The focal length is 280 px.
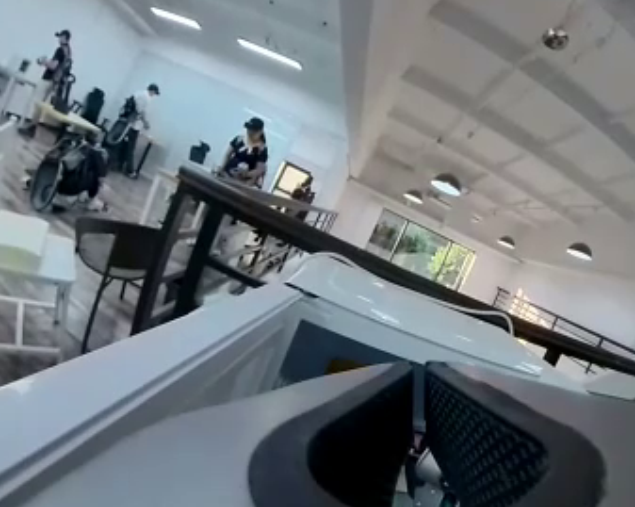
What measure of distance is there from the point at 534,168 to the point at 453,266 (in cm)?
273.7

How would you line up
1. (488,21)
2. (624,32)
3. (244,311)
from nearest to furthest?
1. (244,311)
2. (624,32)
3. (488,21)

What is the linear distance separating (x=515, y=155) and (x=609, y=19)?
11.085 ft

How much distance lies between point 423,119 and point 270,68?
3160mm

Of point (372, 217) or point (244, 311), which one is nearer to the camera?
point (244, 311)

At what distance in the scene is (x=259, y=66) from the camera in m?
4.968

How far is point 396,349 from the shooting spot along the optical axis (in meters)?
0.319

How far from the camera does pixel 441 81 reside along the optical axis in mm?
3732

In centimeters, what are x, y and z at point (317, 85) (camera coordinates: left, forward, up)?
(15.3, 486.7, 307.4)

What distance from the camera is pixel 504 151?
428.5 cm

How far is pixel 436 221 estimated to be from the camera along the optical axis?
19.269 ft

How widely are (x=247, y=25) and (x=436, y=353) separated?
6242mm

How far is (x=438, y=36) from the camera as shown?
9.143 ft

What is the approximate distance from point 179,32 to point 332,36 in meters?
3.301

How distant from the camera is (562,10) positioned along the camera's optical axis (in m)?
1.362

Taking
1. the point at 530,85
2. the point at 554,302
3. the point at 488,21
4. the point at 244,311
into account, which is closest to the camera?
the point at 244,311

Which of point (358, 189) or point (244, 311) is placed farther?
point (358, 189)

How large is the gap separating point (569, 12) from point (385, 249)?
523.2 cm

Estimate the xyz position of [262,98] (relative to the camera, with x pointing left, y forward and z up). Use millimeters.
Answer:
(1171, 5138, 2862)

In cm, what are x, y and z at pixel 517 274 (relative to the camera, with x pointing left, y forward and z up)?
(-475.1, 575.9, -62.7)

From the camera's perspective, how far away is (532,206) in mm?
5033

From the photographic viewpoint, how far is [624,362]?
32.68 inches

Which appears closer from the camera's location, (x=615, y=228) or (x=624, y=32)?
(x=624, y=32)
